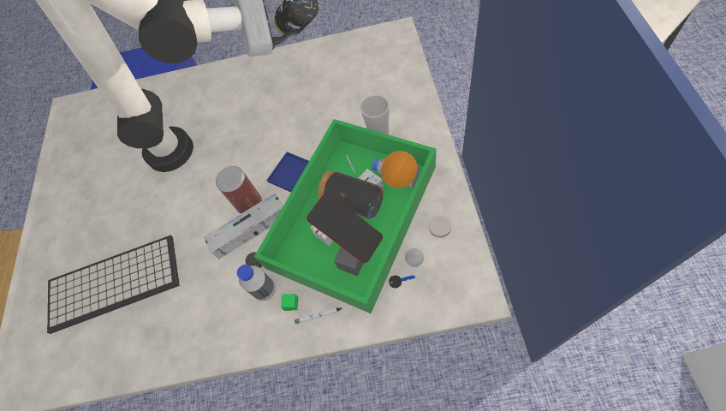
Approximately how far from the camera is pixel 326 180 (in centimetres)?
97.5

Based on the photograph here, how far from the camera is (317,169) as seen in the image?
1.04m

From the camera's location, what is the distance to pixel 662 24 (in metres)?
1.64

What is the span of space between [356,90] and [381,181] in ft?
1.05

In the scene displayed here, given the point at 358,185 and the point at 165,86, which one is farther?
the point at 165,86

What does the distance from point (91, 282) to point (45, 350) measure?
0.17 meters

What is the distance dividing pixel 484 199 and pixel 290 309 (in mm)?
1098

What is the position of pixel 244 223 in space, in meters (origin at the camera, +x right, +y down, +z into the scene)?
(-0.269, 0.040, 0.992)

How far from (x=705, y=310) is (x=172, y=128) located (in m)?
1.90

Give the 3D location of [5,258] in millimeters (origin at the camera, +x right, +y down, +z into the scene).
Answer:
(-1260, 186, 1544)

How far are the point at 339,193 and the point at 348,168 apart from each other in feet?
0.43

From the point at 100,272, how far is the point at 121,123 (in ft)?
1.14

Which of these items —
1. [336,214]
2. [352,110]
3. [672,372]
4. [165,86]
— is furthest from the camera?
[672,372]

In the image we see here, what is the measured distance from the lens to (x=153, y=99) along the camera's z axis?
3.429ft

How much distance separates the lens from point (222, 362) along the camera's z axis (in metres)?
0.90

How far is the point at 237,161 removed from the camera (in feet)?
3.71

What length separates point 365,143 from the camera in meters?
1.07

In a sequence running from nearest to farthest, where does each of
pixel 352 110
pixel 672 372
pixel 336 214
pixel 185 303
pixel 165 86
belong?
pixel 336 214
pixel 185 303
pixel 352 110
pixel 165 86
pixel 672 372

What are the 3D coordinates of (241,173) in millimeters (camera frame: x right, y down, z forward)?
(-267, -70, 959)

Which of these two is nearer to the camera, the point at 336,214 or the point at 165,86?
the point at 336,214

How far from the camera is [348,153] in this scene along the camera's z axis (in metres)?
1.09

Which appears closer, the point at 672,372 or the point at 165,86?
the point at 165,86

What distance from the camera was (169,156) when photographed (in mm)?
1122
